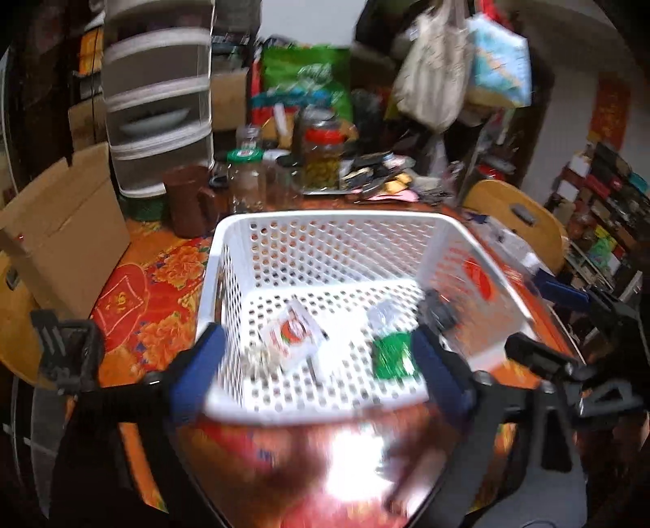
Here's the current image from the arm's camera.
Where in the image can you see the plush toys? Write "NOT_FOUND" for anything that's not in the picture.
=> NOT_FOUND
Where in the image do you see the white perforated basket, and how far from the camera (in millimeters)? Write "NOT_FOUND" for anything that's not in the picture.
=> (325, 221), 278 millimeters
Is there a green packet in this image?
=> yes
Locate the red-and-white snack packet with one point. Write "NOT_FOUND" for anything that's not in the picture.
=> (291, 333)
Which is the more faraway one, the brown mug or the surface at (347, 91)? Write "NOT_FOUND" for anything that's not in the picture.
=> The surface at (347, 91) is the more distant one.
Compute the depth of the surface at (322, 179) in camera coordinates. [millimeters]
=> 537 millimeters.
